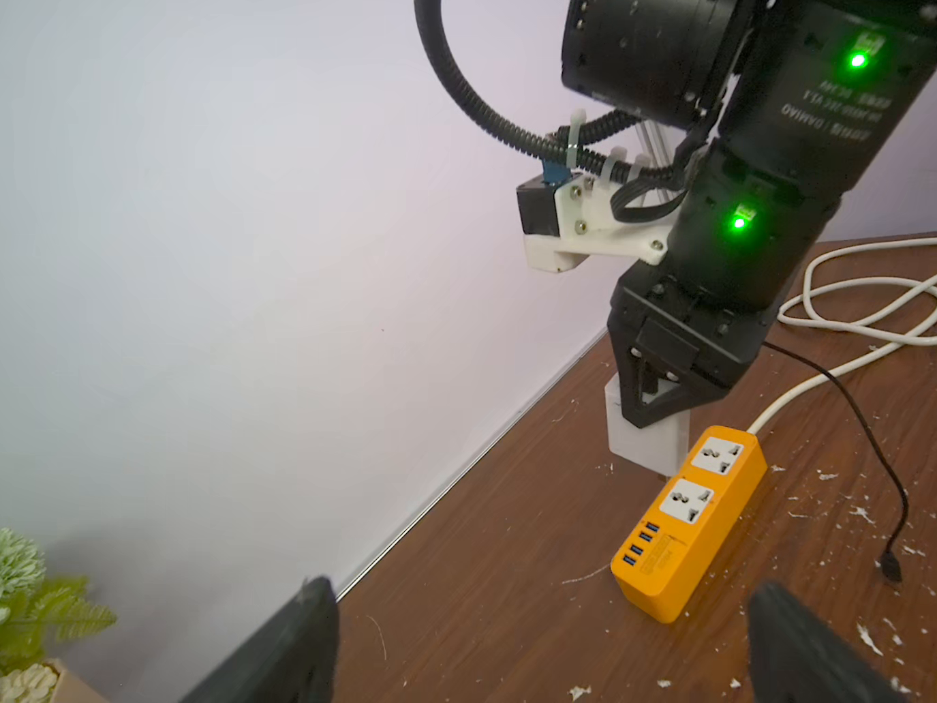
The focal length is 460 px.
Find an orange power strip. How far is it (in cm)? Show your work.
Position in the image: (666, 554)
Opposite edges: (635, 604), (742, 431)
Size in pixels = √((742 - 635)² + (604 - 431)²) = 203 px
True size ≈ 16.1 cm
Depth = focal length · true size / size in pixels = 460 · 16.1 / 203 = 36.5 cm
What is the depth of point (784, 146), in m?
0.156
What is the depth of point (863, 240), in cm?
60.3
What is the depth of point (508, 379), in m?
0.658
